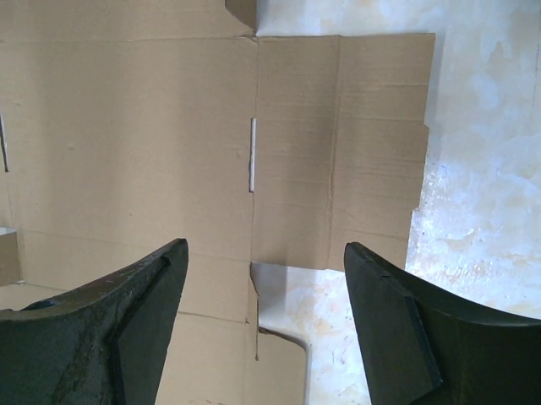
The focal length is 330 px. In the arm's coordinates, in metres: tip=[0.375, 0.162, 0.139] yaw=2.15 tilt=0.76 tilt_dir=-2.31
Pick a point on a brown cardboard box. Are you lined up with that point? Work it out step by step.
Brown cardboard box: pixel (132, 100)
Spot straight below the gripper: (299, 208)
Offset right in the picture ≈ -0.145 m
Offset up in the picture ≈ 0.087 m
Picture right, in the arm's axes = (cos(yaw), sin(yaw)) = (cos(2.15), sin(2.15)) = (-0.547, 0.837)
Picture up, in the arm's axes = (-sin(yaw), cos(yaw)) = (-0.837, -0.547)
Move = offset right · picture right + offset up · picture up = -0.145 · (-0.547, 0.837) + 0.087 · (-0.837, -0.547) = (0.006, -0.169) m
Goal = tip + move = (0.375, 0.162) + (0.006, -0.169) = (0.381, -0.007) m
Distance to move = √(0.006² + (-0.169)²) = 0.169 m
Lined up (within 0.02 m)? 0.169 ≥ 0.02, so no
